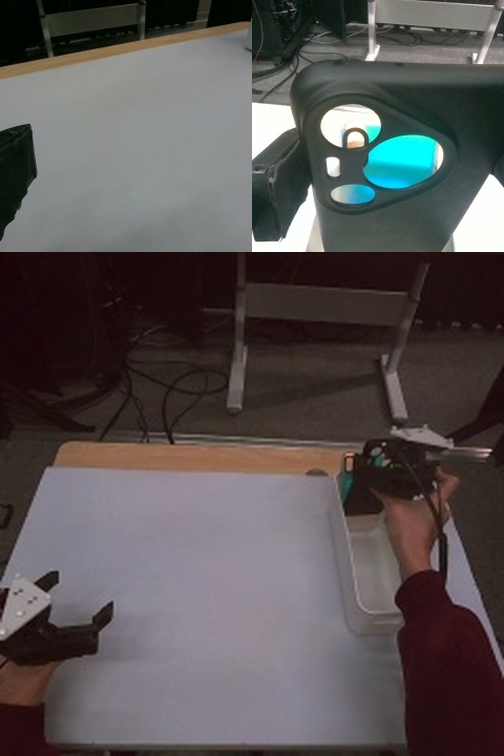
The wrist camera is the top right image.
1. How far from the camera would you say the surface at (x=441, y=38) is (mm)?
Roughly 1867 millimetres.
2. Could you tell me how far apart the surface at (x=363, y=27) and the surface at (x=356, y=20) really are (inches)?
About 3.4 inches, straight-line.
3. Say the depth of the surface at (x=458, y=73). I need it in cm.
Maybe 6.6 centimetres.
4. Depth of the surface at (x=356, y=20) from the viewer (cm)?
It's roughly 194.2 centimetres from the lens.
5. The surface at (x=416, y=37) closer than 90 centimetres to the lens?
Nope
